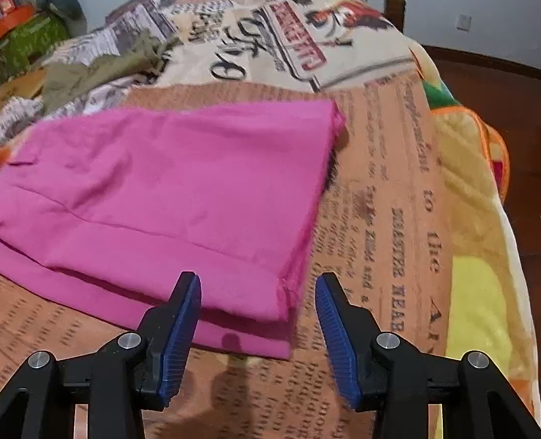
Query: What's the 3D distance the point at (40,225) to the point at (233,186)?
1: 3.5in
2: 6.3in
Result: 2: 6.3in
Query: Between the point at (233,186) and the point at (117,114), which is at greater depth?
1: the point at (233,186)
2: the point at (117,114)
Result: 2: the point at (117,114)
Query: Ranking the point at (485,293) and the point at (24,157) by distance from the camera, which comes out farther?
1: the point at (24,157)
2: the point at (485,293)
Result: 1: the point at (24,157)
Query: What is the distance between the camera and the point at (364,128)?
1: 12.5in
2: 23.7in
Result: 1: 12.5in
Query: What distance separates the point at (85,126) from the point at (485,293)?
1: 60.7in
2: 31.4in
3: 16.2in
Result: 3: 16.2in
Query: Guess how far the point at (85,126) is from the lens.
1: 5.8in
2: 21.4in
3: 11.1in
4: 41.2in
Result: 3: 11.1in
